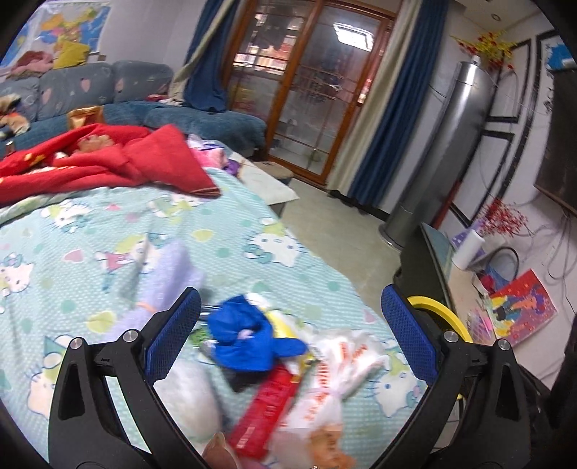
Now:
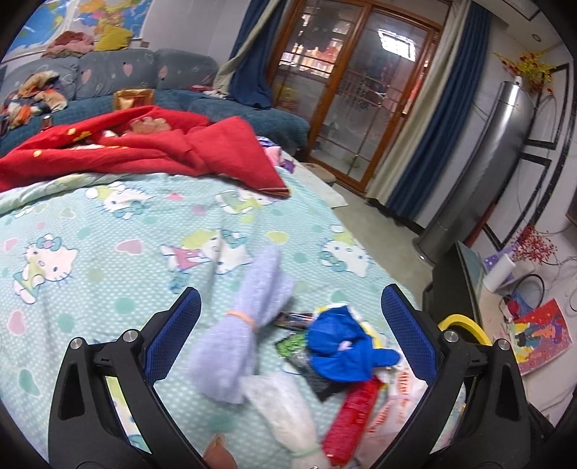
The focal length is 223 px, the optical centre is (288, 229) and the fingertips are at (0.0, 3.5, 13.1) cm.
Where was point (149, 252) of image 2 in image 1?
[88, 259]
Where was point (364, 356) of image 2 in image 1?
[264, 345]
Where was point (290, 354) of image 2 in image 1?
[200, 343]
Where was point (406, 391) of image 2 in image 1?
[326, 384]
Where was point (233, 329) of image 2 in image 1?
[138, 318]
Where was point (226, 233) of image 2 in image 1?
[153, 236]
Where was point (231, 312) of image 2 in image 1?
[140, 304]
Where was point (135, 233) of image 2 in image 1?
[78, 244]
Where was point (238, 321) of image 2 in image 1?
[143, 311]
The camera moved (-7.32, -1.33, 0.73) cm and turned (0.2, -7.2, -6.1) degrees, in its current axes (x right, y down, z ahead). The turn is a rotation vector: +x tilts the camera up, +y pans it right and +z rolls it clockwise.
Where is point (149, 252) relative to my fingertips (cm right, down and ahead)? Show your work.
Match in image 1: (88, 259)
Lens distortion: too large to triangulate
Depth ≈ 22.1 cm
Right of the camera ≈ -16.1 cm
Down from the camera ≈ 2.6 cm
From the fingertips = (right, down, depth) − fingertips = (-16.1, 2.6, 22.1) − (0.0, 3.5, 13.1) = (-16.1, -0.9, 9.0) cm
Between the fingers? no
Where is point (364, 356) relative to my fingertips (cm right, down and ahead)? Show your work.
Match in image 1: (264, 345)
Lens distortion: too large to triangulate
Depth ≈ 15.5 cm
Right of the camera ≈ 6.3 cm
Down from the camera ≈ 10.5 cm
From the fingertips = (right, down, depth) − fingertips = (6.3, 10.5, 15.5) − (0.0, 3.5, 13.1) = (6.3, 7.0, 2.4) cm
Between the fingers? no
